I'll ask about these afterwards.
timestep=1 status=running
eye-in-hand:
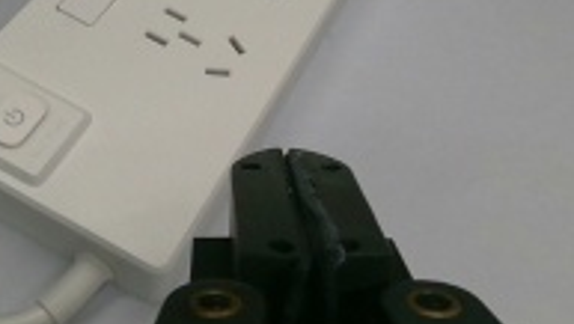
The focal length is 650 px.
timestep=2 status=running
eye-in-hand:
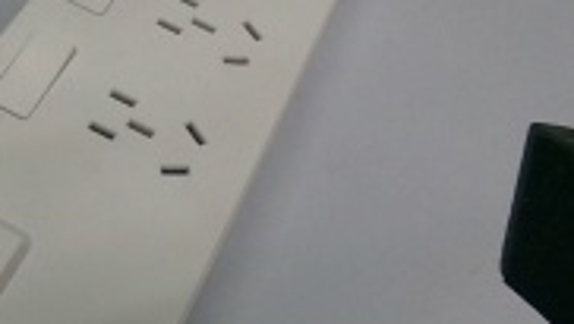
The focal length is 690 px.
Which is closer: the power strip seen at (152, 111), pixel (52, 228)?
pixel (52, 228)
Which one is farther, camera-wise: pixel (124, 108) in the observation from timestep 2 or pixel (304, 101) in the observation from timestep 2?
pixel (304, 101) in the observation from timestep 2
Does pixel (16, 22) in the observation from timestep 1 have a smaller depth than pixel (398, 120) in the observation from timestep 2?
yes
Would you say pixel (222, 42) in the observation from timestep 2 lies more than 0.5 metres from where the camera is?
no
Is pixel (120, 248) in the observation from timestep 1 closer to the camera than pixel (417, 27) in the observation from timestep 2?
yes
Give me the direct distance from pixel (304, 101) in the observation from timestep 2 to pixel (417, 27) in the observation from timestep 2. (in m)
0.063
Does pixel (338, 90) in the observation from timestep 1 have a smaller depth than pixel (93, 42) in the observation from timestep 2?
no
